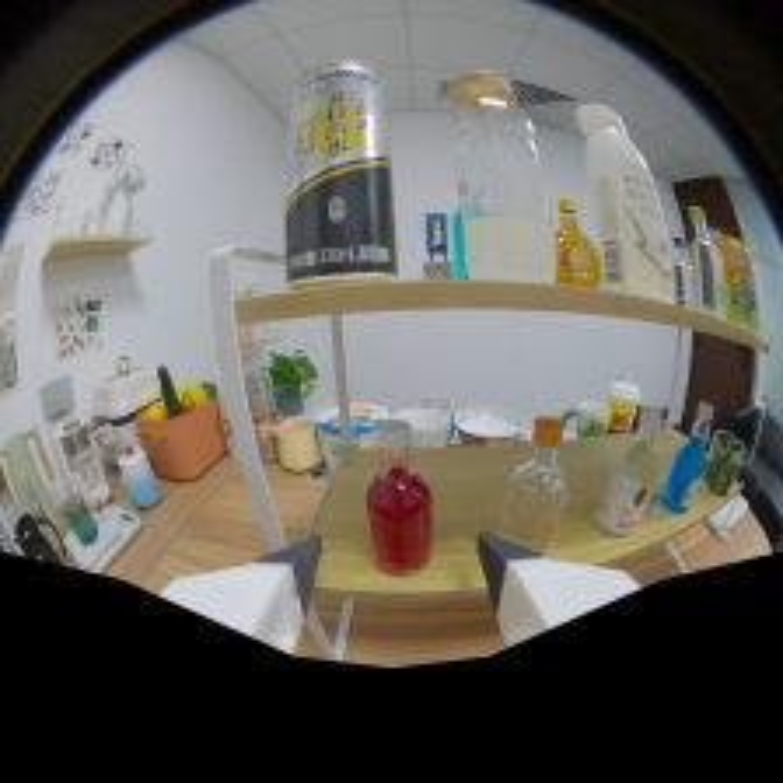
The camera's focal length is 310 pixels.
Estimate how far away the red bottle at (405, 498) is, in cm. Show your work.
Actual size ~ 3.4 cm
Endpoints: (368, 498), (431, 498)
Apparent size = 431 - 368 = 63 px
Depth = focal length * actual size / apparent size = 310 * 3.4 / 63 = 16.7 cm
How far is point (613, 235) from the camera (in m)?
0.12
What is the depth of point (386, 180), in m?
0.12
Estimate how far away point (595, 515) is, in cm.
19.3
